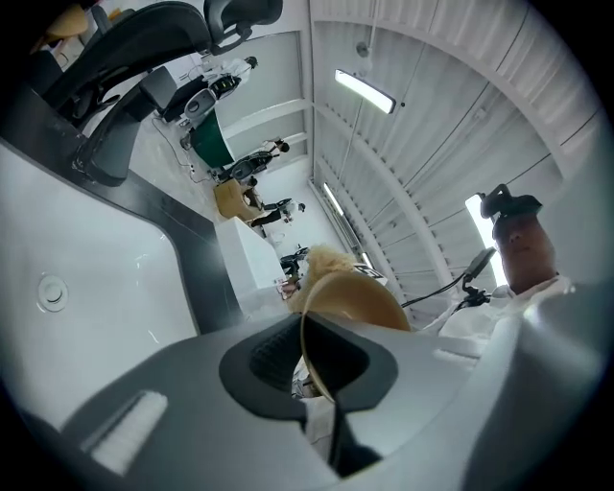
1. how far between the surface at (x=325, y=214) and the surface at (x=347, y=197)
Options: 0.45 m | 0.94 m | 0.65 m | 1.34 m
0.94 m
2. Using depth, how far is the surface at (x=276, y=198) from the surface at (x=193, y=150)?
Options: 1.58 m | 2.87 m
2.87 m
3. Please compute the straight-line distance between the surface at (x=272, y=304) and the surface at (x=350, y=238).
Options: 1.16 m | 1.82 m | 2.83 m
2.83 m
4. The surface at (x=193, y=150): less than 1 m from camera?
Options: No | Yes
No
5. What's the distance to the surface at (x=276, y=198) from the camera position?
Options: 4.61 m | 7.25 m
4.61 m
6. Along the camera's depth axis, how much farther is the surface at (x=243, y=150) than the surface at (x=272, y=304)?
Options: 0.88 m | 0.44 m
0.44 m
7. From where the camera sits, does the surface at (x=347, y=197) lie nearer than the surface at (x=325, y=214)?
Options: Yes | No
Yes
